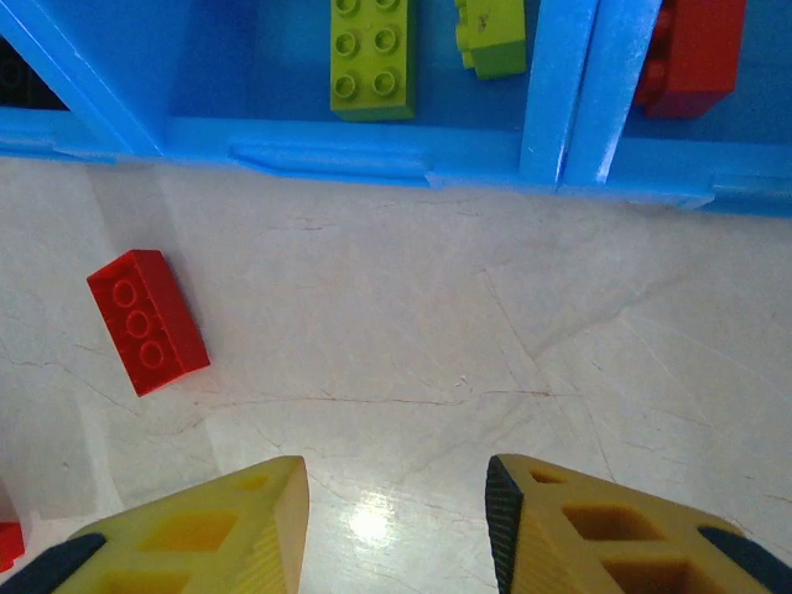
If this image were split down the middle into two tiles, which tile would lack the red lego at (155, 334), right or left?
A) left
B) right
B) right
From the camera's view, which side of the lime-green brick at (373, 31) should I push, right or left, to slide it away from the red lego at (155, 334)?
A) right
B) left
B) left
